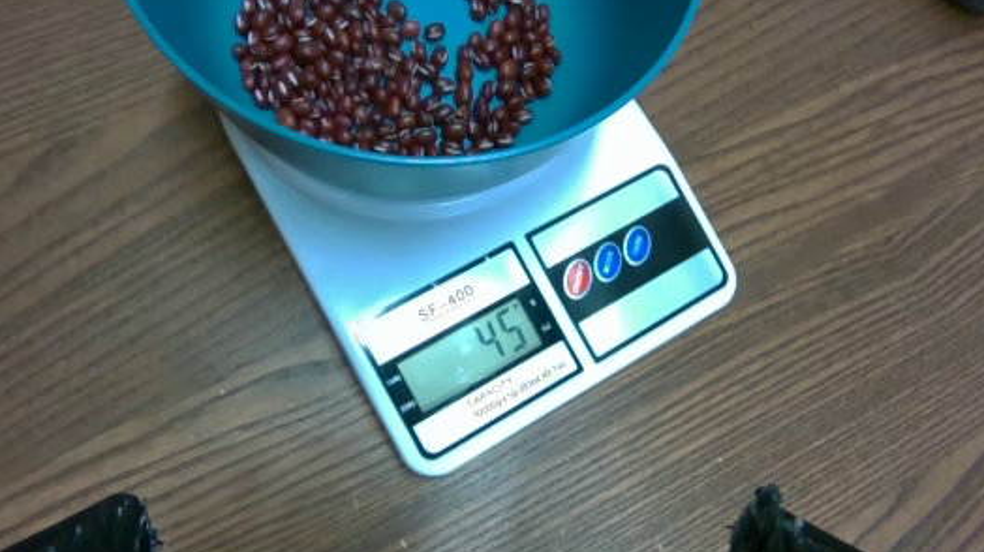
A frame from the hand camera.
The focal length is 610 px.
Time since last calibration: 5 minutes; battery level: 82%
Question: The white scale @ <646, 258> — how far ahead of the fingertips along the approach axis? I need it in m. No need to be exact.
Answer: 0.15

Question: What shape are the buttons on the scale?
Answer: The buttons are round.

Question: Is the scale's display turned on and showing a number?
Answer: Yes, the display is showing a number.

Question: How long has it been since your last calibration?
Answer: 5 minutes

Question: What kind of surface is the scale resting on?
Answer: It is resting on a brown surface with a wood-grain pattern.

